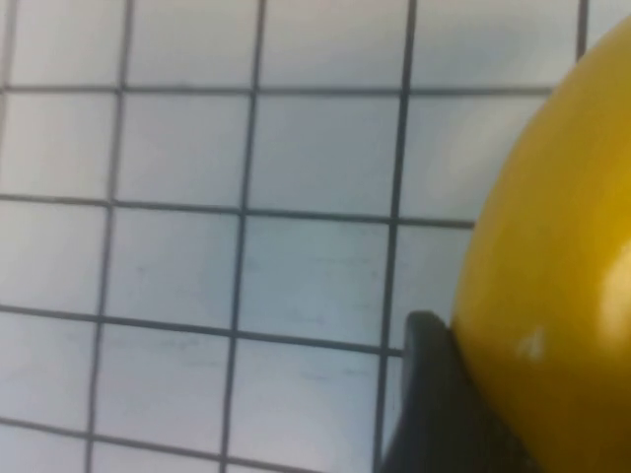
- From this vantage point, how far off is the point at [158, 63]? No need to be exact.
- ~202 millimetres
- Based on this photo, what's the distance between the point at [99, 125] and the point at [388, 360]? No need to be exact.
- ~125 millimetres
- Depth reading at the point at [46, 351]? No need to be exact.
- ~208 millimetres
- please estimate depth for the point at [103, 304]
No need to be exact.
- ~203 millimetres
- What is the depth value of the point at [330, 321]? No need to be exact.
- ~183 millimetres
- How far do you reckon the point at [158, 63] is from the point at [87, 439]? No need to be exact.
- ~129 millimetres
